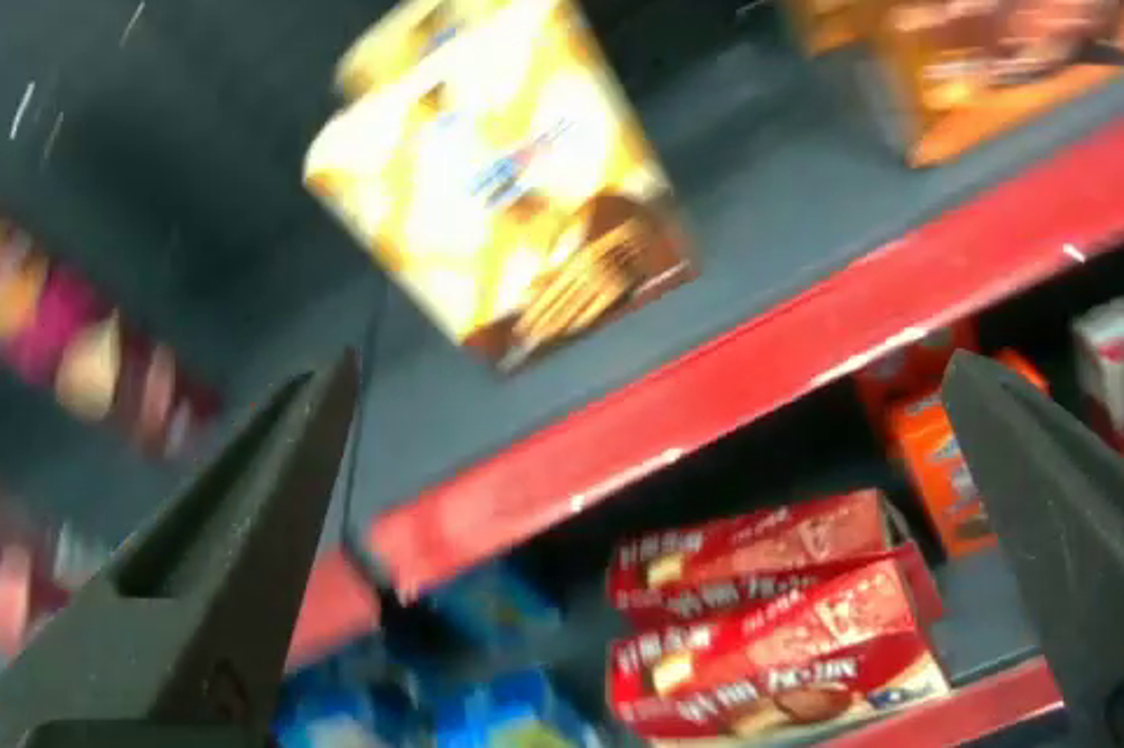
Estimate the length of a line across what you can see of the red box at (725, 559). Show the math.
True size ≈ 25.4 cm
Edges: (612, 563), (920, 553)
Size in pixels = √((920 − 612)² + (563 − 553)²) = 308 px
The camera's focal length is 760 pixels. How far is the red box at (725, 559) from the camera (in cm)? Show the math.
Depth = focal length × true size ÷ size in pixels = 760 × 25.4 ÷ 308 = 62.7 cm
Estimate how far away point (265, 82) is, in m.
0.53
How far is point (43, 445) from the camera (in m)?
0.64
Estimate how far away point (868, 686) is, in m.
0.57
